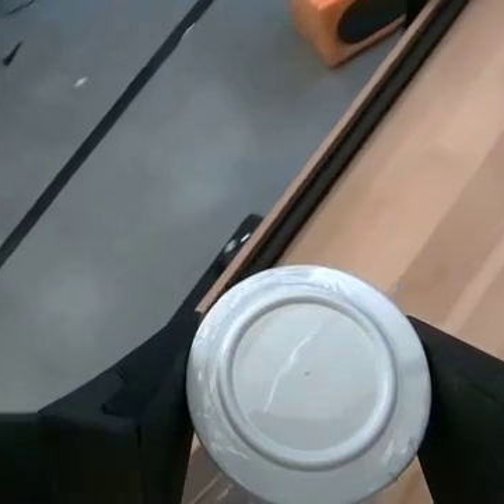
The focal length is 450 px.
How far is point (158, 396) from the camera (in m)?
0.070
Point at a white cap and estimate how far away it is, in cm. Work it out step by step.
Position in the image: (310, 398)
Endpoints: (188, 384), (429, 384)
Apparent size = 429 - 188 = 241 px
Actual size ≈ 4.4 cm
Distance from the camera = focal length * actual size / apparent size = 450 * 4.4 / 241 = 8.2 cm
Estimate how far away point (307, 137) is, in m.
1.463
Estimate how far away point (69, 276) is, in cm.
157.3
